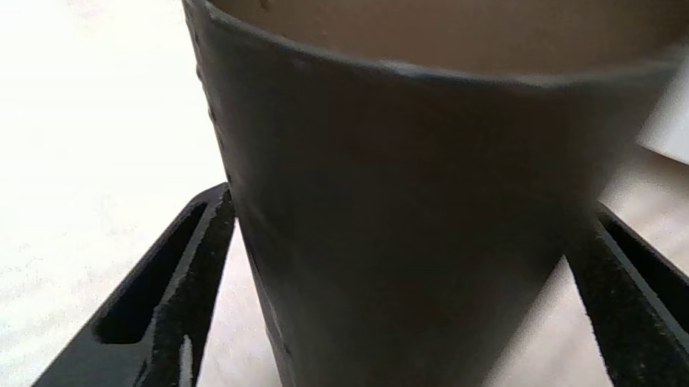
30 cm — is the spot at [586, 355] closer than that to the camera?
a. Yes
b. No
a
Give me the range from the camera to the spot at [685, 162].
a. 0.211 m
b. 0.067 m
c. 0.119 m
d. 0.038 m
a
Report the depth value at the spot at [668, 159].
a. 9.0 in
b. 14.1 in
a
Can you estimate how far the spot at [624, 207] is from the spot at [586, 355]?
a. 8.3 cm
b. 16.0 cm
a
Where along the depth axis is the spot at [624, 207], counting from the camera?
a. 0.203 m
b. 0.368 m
a
